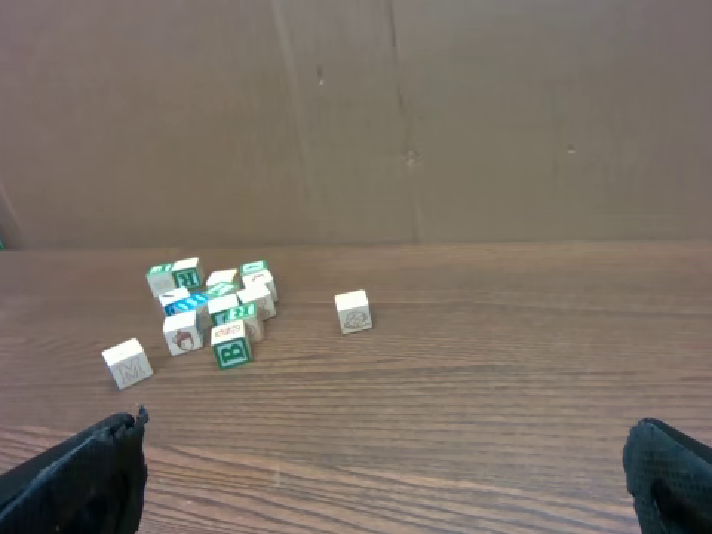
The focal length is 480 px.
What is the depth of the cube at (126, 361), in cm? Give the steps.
True size ~ 3.7 cm
Edge pixels: (119, 345), (136, 381)
Apparent size = sqrt((136 - 119)**2 + (381 - 345)**2) = 40 px
Distance = focal length * true size / apparent size = 480 * 3.7 / 40 = 44.4 cm
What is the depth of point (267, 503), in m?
0.305
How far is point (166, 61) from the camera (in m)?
0.640
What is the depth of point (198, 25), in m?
0.606
